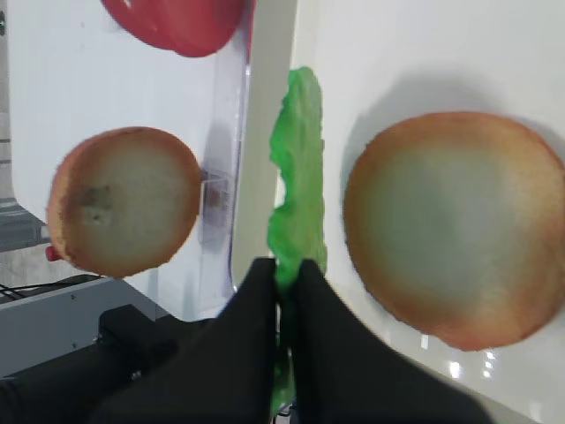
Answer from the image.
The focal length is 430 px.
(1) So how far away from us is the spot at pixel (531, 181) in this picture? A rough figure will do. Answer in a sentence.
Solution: The camera is separated from the spot at pixel (531, 181) by 6 inches.
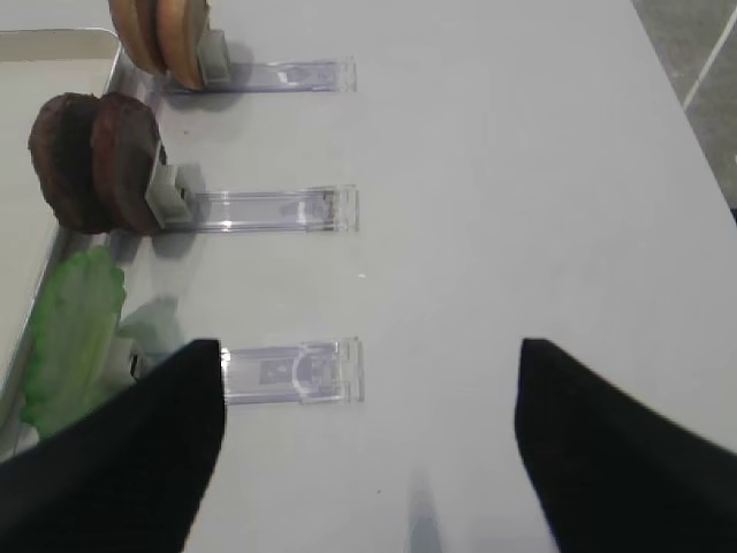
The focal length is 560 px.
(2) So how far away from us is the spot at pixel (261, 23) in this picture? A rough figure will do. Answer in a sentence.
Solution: The camera is separated from the spot at pixel (261, 23) by 21 inches.
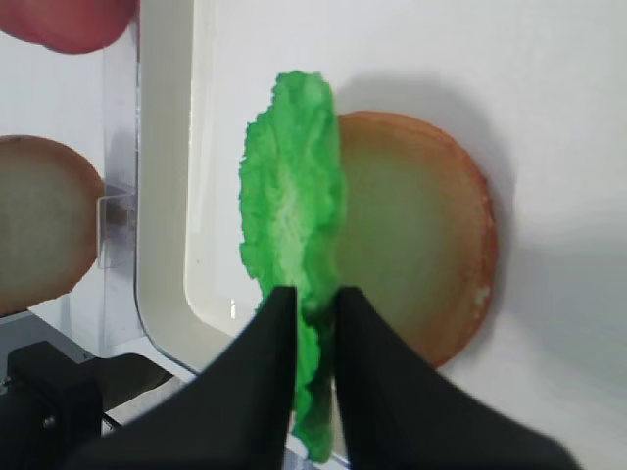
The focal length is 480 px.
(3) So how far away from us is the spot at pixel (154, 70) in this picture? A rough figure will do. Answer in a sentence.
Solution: The camera is separated from the spot at pixel (154, 70) by 9 inches.
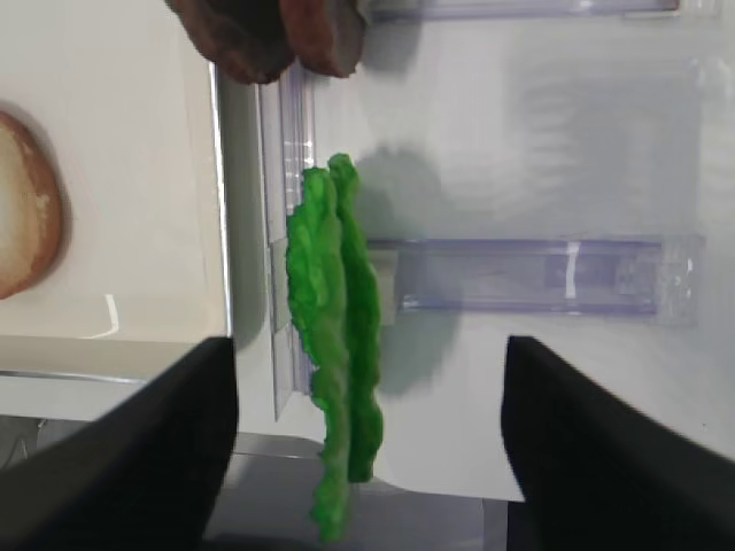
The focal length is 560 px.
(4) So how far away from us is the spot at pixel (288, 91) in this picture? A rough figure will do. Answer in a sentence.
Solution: The camera is separated from the spot at pixel (288, 91) by 10 inches.
